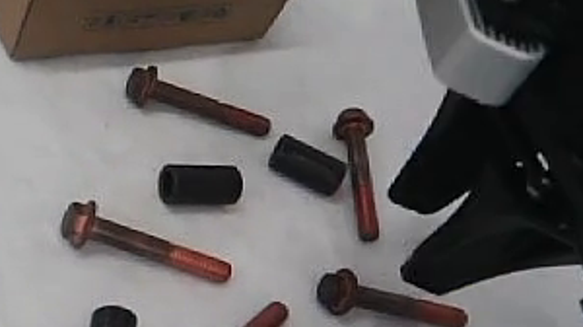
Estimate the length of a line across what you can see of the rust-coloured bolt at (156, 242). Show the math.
Physical size ~ 6.3 cm
Opposite edges: (62, 219), (209, 255)
Apparent size = sqrt((209 - 62)**2 + (255 - 219)**2) = 151 px
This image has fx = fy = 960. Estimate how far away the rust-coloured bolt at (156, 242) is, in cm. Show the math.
Depth = focal length * physical size / apparent size = 960 * 6.3 / 151 = 40.1 cm
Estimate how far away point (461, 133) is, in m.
0.346
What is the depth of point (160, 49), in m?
0.477
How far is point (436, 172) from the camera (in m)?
0.364
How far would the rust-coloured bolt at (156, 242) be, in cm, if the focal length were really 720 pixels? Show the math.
Depth = focal length * physical size / apparent size = 720 * 6.3 / 151 = 30.0 cm
